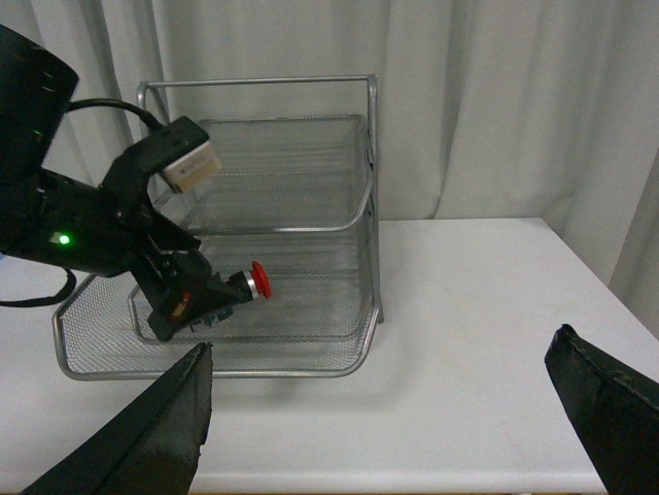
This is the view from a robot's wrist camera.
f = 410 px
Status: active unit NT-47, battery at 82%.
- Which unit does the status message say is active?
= The active unit is NT-47.
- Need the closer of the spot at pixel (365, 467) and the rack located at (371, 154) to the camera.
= spot at pixel (365, 467)
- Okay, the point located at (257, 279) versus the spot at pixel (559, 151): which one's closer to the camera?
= point located at (257, 279)
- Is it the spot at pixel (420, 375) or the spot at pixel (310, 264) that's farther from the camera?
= spot at pixel (310, 264)
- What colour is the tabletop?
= The tabletop is white.
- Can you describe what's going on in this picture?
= A black robot arm with a small green light reaches in from the left, in front of a silver wire-mesh rack on a white table. Its gripper is near a small object with a red end. Pale curtains hang behind the table, and two dark gripper fingers show at the bottom and right edges.
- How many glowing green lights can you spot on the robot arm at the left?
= There is one bright green light glowing on the arm.
